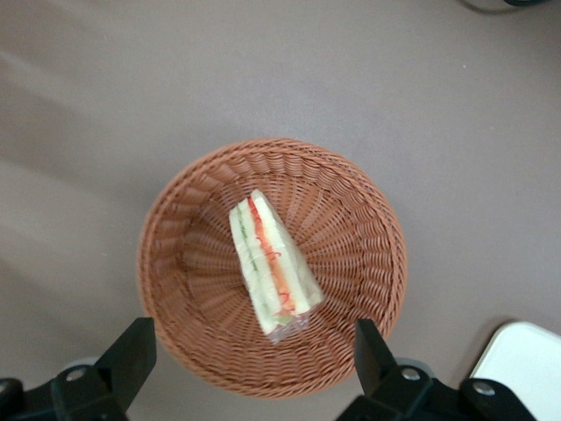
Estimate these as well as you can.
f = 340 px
Scanning the photo from its right edge to its left, does the centre come after or before the basket at x=368, y=262?
a: after
b: before
=> a
Is there more horizontal room between the basket at x=368, y=262 and the left edge of the photo than between it and the right edge?
a: no
b: yes
=> b
